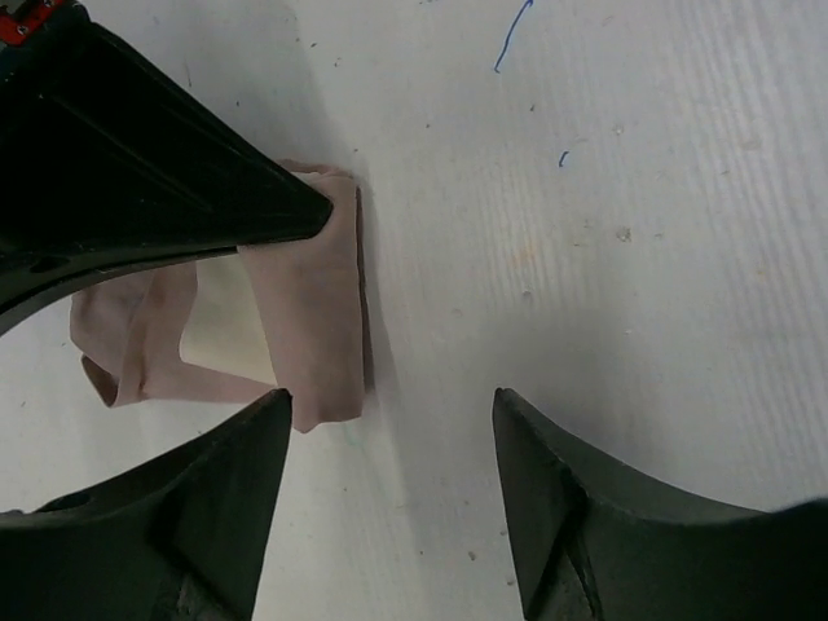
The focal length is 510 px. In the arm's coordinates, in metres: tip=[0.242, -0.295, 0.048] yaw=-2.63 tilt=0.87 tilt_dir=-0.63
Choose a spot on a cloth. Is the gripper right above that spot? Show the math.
Cloth: at (136, 322)
Going straight down, the gripper lands at: (443, 376)
Error right in the image: about -0.131 m
Error up in the image: about 0.015 m
Image right, in the arm's axes = (cos(yaw), sin(yaw)) = (cos(-2.63), sin(-2.63)) = (-0.872, -0.490)
Image up, in the arm's axes = (-sin(yaw), cos(yaw)) = (0.490, -0.872)
Move = error right * image right + error up * image up = -0.131 * (-0.872, -0.490) + 0.015 * (0.490, -0.872) = (0.122, 0.051) m
Goal = tip + move = (0.242, -0.295) + (0.122, 0.051) = (0.364, -0.244) m
Length of the move = sqrt(0.122^2 + 0.051^2) = 0.132 m
Lined up (within 0.02 m)? 0.132 >= 0.02, so no
